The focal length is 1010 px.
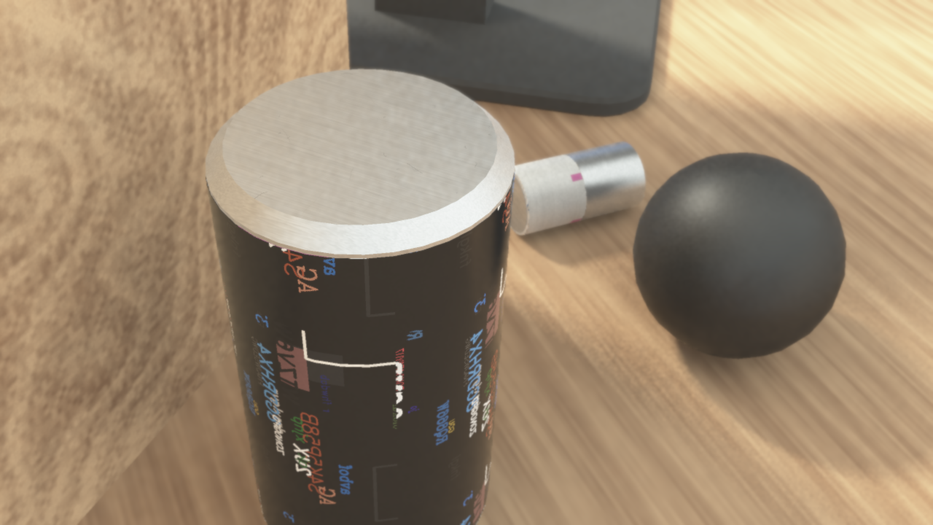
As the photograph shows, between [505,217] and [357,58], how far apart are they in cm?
26.5

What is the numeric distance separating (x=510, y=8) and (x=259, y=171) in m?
0.32

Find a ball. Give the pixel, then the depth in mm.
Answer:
(739, 255), 295 mm

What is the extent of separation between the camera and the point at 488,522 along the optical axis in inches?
11.30

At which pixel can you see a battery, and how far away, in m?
(576, 187), 0.373 m

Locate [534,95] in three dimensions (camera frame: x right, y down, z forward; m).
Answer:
(0.030, -0.073, 0.445)

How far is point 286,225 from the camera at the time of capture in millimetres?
194

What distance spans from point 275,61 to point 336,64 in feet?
0.13

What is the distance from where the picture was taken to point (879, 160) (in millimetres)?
430

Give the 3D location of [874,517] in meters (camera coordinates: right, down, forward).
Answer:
(0.118, 0.074, 0.293)

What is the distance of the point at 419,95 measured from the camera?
0.23 meters

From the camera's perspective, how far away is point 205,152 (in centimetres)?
28.5

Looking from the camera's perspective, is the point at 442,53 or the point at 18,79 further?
the point at 442,53

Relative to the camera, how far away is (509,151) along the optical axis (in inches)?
8.58

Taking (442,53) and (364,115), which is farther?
(442,53)

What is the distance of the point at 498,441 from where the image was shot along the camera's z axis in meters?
0.31

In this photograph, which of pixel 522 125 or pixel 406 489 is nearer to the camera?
pixel 406 489

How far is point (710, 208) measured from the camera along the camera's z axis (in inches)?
11.86

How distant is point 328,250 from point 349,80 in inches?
2.20
